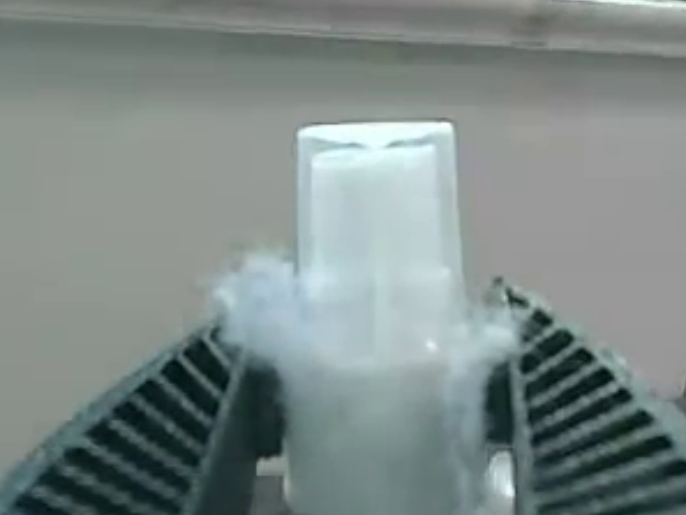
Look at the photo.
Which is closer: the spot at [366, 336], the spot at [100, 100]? the spot at [366, 336]
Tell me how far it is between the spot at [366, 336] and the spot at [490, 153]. 440 mm
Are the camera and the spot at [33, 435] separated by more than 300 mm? yes
